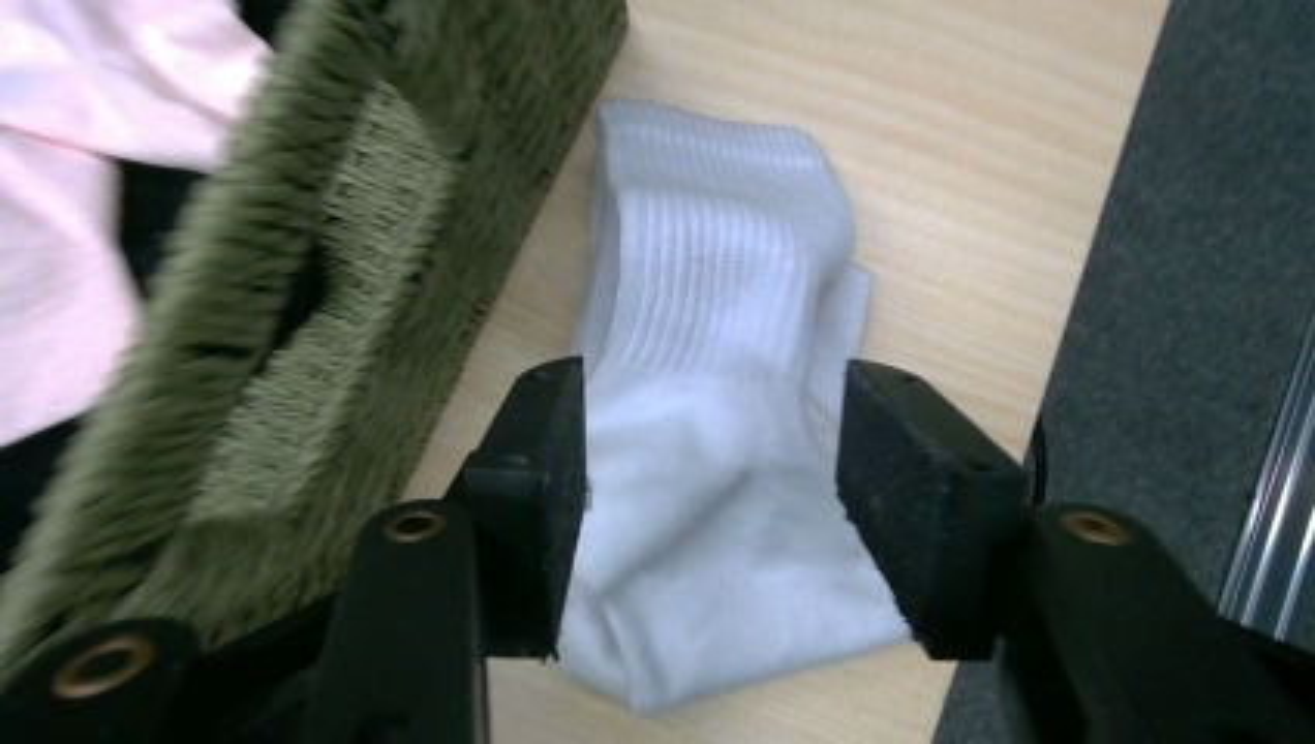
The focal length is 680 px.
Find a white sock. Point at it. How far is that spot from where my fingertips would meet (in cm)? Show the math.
Where the fingertips would meet: pixel (709, 410), depth ≈ 11.2 cm
White sock: pixel (721, 311), depth ≈ 18.0 cm
Forward = object depth - fingertip depth = 18.0 - 11.2 = 6.8 cm
Right of the fingertips ≈ 0.8 cm
Down from the fingertips ≈ -2.2 cm
Distance = √(forward² + right² + down²) = √(6.8² + 0.8² + (-2.2)²) = 7.2 cm
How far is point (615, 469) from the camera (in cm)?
17.5
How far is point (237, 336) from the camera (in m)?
0.097
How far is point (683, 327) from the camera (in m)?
0.180
